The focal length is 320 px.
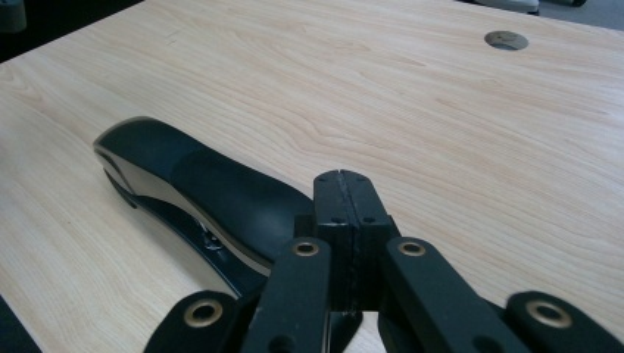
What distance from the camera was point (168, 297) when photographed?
0.211 m

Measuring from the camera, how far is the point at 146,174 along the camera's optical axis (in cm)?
17.7

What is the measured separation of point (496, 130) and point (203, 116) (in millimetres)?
285

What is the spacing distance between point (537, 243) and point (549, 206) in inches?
1.45

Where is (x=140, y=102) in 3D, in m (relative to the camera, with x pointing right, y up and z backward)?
(-0.191, 0.083, -0.356)

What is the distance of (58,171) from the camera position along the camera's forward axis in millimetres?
293

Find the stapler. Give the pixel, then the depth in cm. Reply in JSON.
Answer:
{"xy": [199, 183], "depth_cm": 14.7}

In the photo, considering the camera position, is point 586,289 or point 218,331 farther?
point 586,289

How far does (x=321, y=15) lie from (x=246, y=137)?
267mm

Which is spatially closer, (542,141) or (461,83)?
(542,141)

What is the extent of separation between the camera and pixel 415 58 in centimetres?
37.8

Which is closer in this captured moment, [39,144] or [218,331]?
[218,331]

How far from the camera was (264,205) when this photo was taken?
12.9cm

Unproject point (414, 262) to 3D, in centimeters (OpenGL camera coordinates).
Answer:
(2.0, -1.7, -6.3)

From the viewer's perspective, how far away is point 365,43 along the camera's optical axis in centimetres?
40.6

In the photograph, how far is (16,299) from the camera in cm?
21.6

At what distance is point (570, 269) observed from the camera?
0.206 meters

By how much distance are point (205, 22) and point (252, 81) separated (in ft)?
0.608
